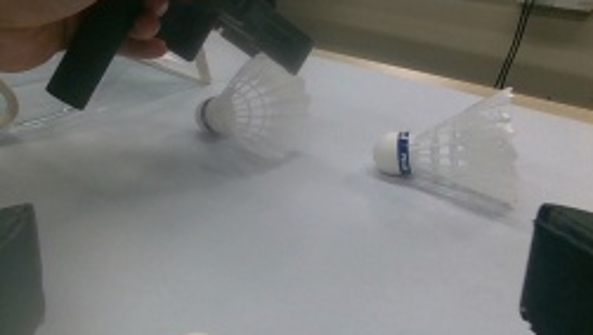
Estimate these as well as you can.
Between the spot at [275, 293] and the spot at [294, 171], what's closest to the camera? the spot at [275, 293]
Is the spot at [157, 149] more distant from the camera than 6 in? yes
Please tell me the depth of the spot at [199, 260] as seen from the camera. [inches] 9.2 in
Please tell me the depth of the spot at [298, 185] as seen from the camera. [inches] 12.0 in
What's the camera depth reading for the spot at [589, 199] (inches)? 12.3 in
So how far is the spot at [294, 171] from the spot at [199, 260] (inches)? 4.2 in
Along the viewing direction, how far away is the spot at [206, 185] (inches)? 11.8 in
